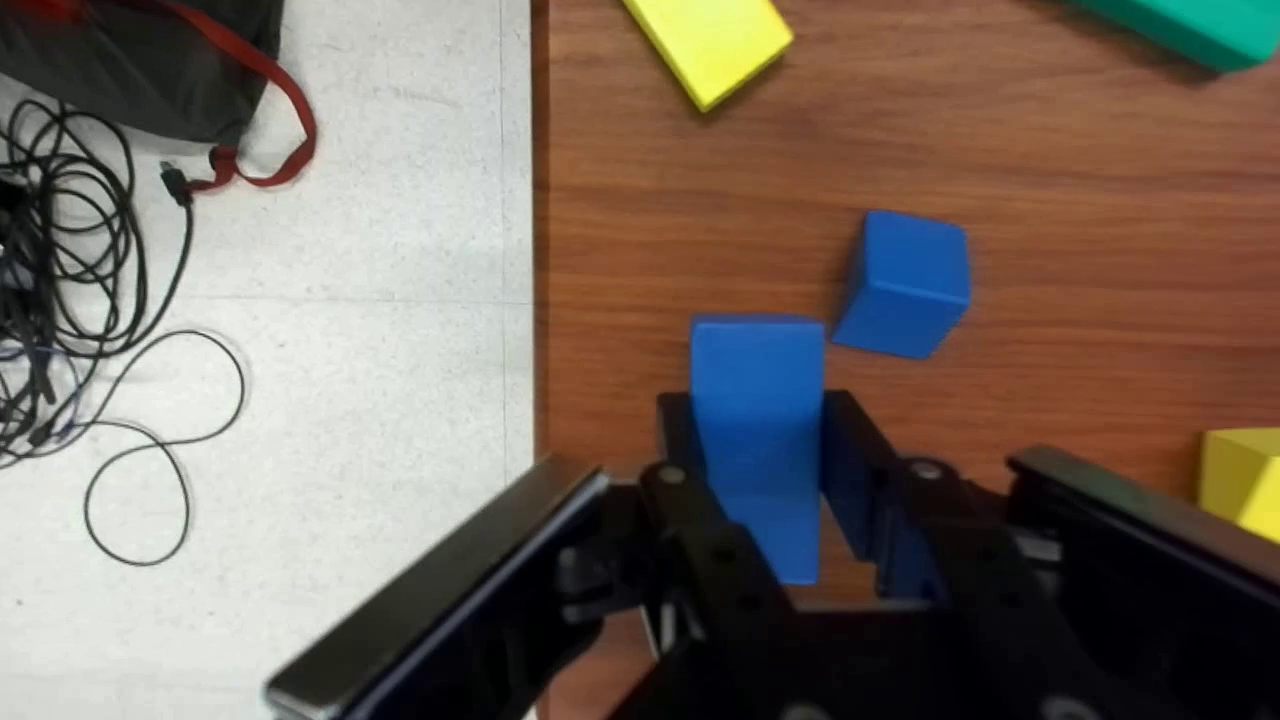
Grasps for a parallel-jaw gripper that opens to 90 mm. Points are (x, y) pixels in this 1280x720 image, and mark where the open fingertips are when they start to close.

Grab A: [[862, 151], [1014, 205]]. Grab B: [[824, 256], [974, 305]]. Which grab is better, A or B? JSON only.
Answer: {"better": "B", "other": "misses"}

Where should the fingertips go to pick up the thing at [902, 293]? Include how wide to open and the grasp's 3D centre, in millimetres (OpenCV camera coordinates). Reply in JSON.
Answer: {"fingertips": [[810, 266], [988, 302]], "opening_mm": 51, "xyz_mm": [73, -22, 207]}

